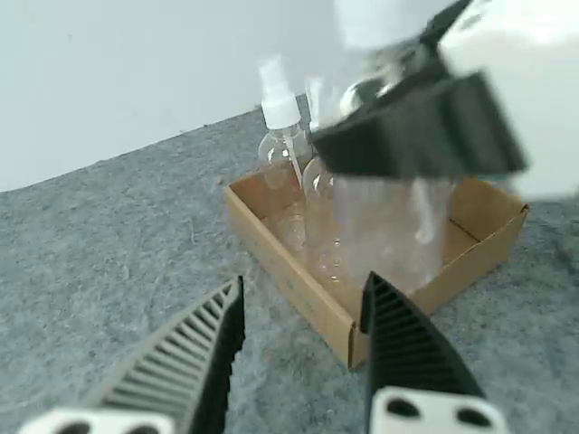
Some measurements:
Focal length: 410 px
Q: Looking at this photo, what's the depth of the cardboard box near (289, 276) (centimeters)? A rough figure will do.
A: approximately 25 cm
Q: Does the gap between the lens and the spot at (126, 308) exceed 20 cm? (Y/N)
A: Y
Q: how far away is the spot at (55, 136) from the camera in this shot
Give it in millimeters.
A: approximately 414 mm
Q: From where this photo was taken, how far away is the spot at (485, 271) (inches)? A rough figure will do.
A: approximately 11 in
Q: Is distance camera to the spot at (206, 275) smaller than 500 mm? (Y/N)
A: Y
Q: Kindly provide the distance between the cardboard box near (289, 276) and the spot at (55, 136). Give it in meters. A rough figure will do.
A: approximately 0.31 m
